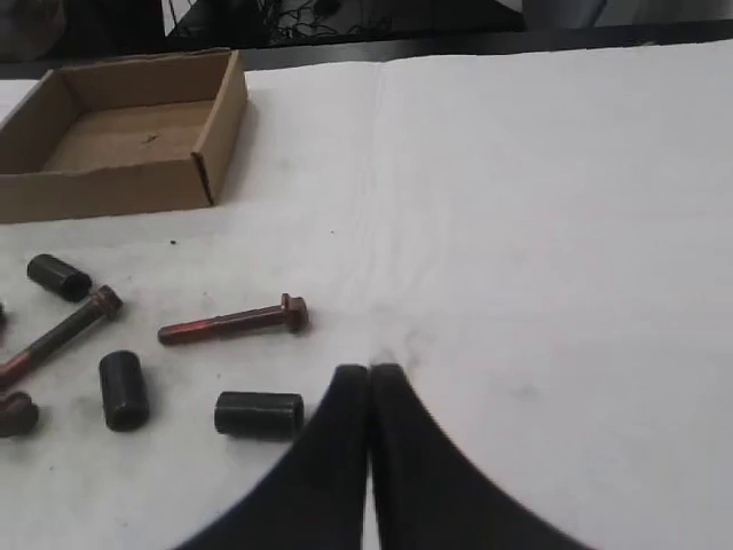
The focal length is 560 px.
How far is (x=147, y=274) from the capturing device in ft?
1.062

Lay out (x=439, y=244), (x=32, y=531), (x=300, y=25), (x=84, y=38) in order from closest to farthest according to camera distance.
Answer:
(x=32, y=531) → (x=439, y=244) → (x=84, y=38) → (x=300, y=25)

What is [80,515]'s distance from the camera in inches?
8.92

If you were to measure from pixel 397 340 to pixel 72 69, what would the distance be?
36.9 centimetres

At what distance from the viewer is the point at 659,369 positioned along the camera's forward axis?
0.266m

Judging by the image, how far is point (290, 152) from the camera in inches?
16.07

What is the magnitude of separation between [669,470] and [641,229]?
5.90 inches

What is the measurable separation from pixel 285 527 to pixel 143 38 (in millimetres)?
1676

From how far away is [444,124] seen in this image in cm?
42.7

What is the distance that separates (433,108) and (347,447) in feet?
1.281

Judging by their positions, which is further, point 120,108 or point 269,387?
point 120,108

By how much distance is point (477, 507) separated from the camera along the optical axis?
0.068 meters

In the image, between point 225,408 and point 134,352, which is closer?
point 225,408

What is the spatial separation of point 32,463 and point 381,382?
0.212 metres

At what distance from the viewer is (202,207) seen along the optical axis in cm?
36.5

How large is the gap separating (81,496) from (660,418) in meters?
0.247

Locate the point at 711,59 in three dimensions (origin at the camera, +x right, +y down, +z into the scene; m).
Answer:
(0.293, -0.162, 0.481)

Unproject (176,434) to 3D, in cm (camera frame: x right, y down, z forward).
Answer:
(-8.4, 8.2, 25.0)

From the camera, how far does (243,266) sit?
0.325 m

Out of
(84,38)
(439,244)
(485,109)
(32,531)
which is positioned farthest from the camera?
(84,38)

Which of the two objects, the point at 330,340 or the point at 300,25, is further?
the point at 300,25

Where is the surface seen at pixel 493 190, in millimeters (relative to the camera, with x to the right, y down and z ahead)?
(82, -39, 367)

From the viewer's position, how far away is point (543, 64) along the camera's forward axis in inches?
19.09
